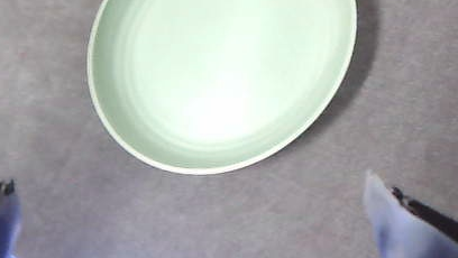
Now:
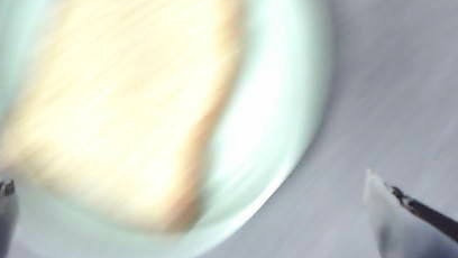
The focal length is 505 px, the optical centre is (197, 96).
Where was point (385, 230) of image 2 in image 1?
on the gripper
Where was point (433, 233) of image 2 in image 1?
on the gripper
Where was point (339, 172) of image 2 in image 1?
[438, 91]
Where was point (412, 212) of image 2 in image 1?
on the gripper
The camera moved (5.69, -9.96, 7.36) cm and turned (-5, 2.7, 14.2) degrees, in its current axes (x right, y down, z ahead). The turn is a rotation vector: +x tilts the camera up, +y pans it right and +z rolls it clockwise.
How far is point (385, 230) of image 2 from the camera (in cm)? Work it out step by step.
Match in image 1: it moves with the camera, so can't triangulate
Depth by eye ~ 12.3 cm
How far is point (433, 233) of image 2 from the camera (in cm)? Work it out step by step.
Match in image 1: it moves with the camera, so can't triangulate
Depth by eye ~ 10.4 cm
